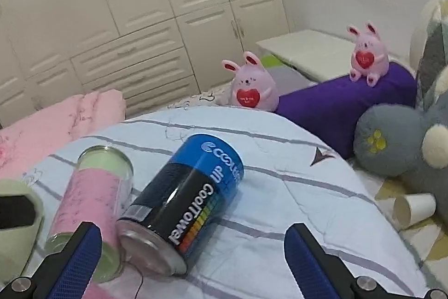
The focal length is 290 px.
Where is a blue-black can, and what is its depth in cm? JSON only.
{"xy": [164, 227], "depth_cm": 18.7}
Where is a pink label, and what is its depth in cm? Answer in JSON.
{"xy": [97, 195], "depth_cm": 23.7}
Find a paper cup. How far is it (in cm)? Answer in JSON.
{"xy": [412, 210], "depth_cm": 44.5}
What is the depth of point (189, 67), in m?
2.00
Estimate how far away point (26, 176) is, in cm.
45.0
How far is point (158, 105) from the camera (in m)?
2.11
